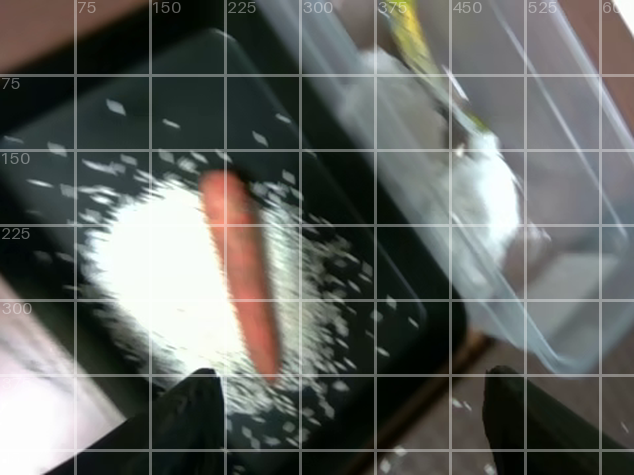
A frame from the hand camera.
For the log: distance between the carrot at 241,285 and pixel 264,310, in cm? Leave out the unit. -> 2.2
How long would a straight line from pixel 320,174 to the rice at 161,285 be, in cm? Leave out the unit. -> 12.2
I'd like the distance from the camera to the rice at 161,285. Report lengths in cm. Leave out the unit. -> 26.3
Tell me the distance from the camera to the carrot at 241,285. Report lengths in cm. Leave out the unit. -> 25.5
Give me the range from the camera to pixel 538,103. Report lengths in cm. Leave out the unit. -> 29.5
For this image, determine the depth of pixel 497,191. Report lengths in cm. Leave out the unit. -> 31.1
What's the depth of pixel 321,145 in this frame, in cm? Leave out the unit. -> 28.6
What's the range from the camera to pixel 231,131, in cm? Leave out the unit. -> 28.0
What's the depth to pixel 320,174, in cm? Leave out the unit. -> 29.3
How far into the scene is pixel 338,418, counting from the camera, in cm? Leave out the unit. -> 28.6
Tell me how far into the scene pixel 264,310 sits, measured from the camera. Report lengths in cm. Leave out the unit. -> 26.3
